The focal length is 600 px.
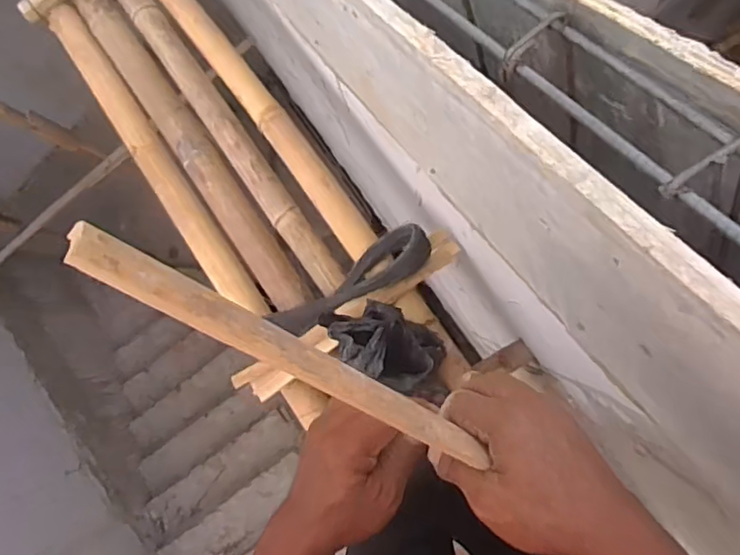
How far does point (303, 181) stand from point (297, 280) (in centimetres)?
22.3

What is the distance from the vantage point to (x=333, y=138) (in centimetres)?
211.6

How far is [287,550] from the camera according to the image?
385 millimetres

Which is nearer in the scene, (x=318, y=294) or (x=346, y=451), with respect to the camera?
(x=346, y=451)

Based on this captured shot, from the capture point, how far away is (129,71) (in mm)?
1420

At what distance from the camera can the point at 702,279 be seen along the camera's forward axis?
328mm

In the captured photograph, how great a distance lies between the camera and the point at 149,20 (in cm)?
140.2

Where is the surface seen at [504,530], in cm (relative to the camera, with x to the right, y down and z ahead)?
(7.1, 13.4, 32.1)

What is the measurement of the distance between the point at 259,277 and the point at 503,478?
106.1cm

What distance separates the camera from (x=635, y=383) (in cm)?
57.9

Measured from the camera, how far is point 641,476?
3.845ft

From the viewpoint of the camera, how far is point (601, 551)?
31.7cm

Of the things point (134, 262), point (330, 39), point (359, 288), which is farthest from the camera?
point (359, 288)

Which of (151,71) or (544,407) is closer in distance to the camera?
(544,407)

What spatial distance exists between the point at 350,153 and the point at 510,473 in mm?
1803

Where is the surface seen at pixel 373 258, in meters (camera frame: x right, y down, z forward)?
(0.005, -0.039, 1.233)

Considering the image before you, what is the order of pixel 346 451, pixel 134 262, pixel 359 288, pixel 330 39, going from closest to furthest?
pixel 134 262 → pixel 346 451 → pixel 330 39 → pixel 359 288

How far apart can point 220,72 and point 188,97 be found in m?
0.09

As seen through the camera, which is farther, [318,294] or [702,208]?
[318,294]

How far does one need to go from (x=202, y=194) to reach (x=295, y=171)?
0.733ft

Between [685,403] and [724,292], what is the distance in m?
0.20

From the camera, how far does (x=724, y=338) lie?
13.04 inches

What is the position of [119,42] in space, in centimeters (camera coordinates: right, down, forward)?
(-60.8, -56.9, 142.7)
